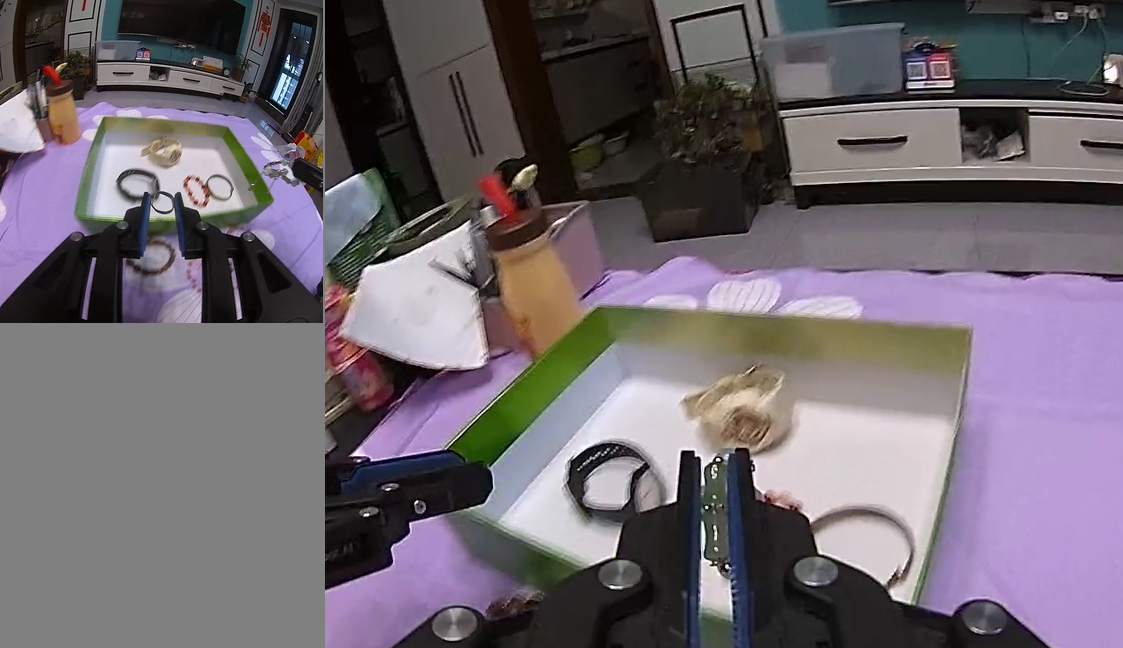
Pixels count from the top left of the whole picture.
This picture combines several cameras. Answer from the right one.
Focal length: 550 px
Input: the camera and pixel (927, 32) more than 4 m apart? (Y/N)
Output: N.
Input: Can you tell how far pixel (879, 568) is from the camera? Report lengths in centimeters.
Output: 25.3 cm.
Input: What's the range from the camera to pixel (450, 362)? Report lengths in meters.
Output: 0.469 m.
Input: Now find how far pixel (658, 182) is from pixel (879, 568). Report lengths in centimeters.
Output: 175.5 cm.
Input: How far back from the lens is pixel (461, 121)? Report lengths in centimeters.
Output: 262.6 cm.
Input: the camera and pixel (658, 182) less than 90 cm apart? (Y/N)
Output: N.
